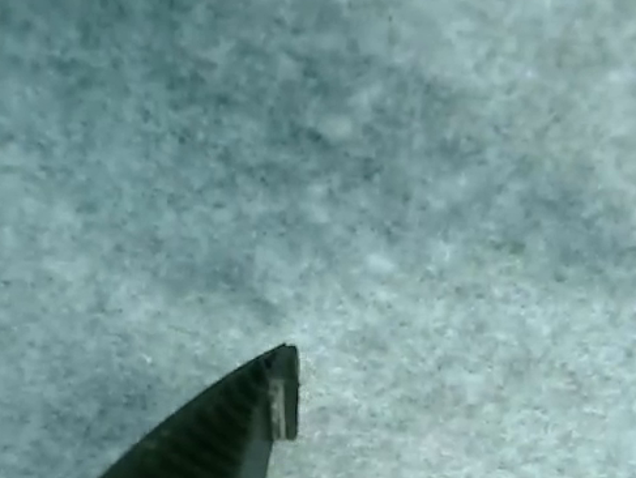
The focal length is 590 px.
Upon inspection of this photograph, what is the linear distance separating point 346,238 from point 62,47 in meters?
0.06

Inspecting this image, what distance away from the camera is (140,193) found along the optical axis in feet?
0.40

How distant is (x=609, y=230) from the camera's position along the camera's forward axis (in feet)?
0.39

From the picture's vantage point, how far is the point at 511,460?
0.459 feet

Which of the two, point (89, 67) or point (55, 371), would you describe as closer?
point (89, 67)

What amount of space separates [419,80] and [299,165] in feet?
0.09

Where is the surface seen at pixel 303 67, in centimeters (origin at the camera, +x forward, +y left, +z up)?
(11.0, 0.3, 3.2)

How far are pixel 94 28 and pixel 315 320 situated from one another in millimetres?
71

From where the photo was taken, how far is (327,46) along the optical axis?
0.355 ft

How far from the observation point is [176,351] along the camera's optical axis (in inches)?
5.19

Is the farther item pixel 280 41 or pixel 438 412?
pixel 438 412

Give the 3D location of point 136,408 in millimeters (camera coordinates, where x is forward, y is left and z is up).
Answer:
(138, 42, -39)

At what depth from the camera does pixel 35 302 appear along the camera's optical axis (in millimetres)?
130

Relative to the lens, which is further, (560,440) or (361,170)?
(560,440)

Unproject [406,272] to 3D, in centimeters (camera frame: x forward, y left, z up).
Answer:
(12.4, -1.9, -0.7)

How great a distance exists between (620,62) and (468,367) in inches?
2.74

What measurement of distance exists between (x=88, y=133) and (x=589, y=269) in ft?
0.35

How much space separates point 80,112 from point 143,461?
6.6 centimetres

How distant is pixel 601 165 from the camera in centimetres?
11.5

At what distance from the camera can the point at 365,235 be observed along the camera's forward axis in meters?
0.12

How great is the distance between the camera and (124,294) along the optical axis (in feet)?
0.42
